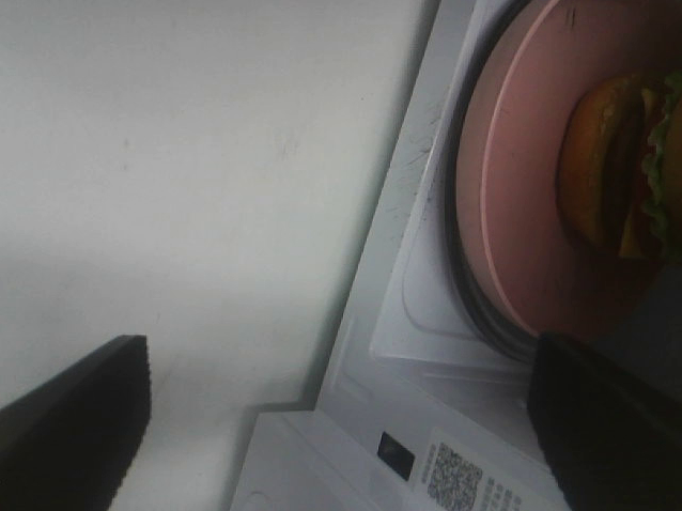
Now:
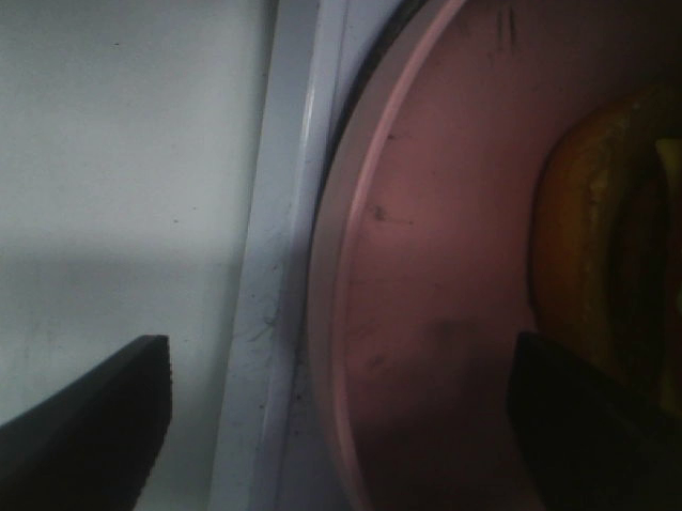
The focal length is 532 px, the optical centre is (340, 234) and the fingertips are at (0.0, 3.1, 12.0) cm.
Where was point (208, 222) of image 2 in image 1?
[378, 105]
